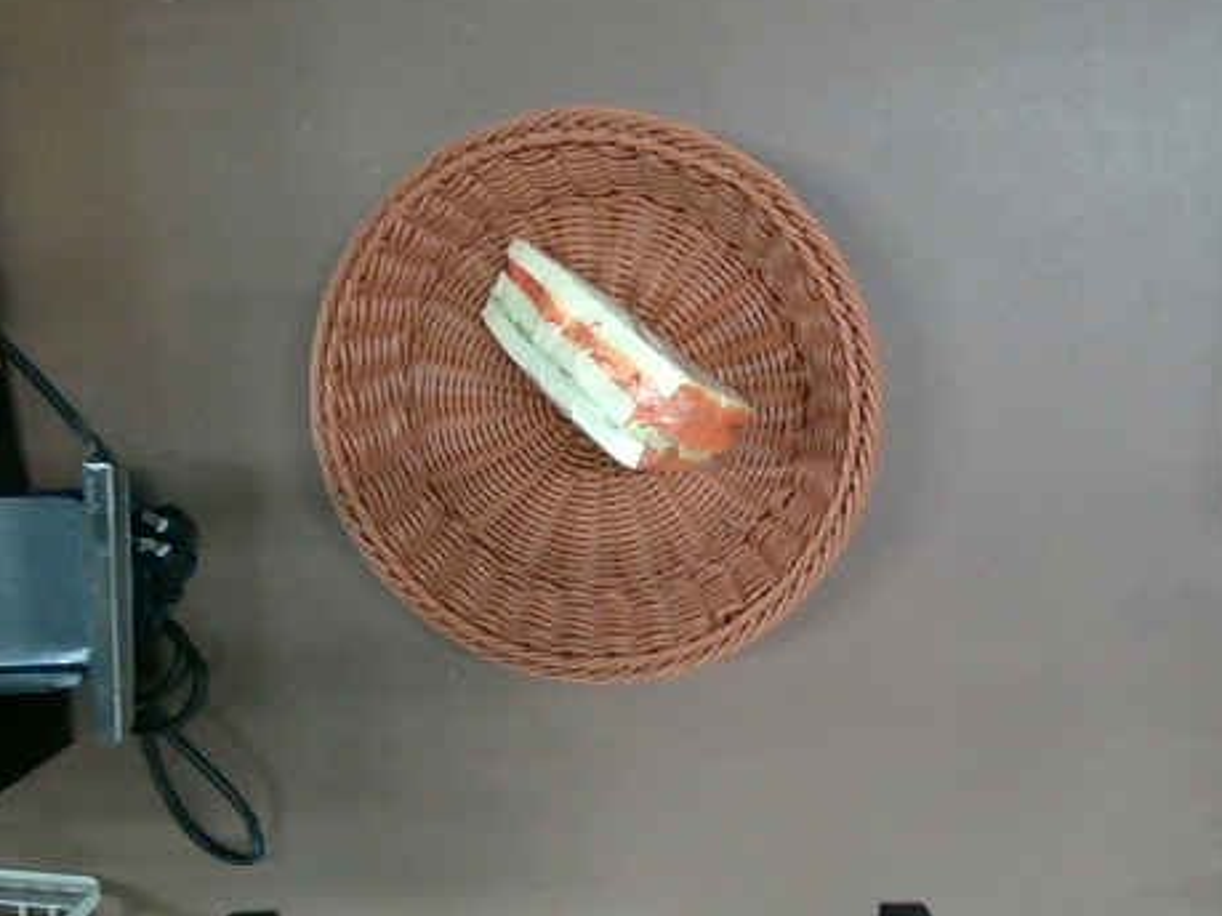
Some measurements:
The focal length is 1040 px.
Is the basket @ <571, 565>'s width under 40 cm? Yes
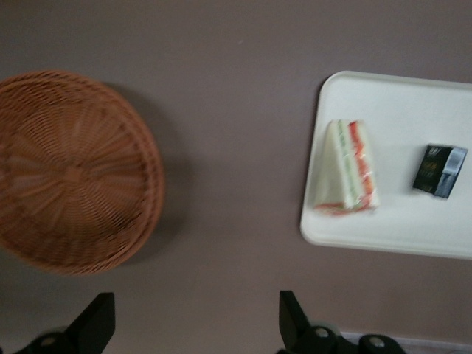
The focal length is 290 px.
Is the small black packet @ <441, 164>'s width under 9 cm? Yes
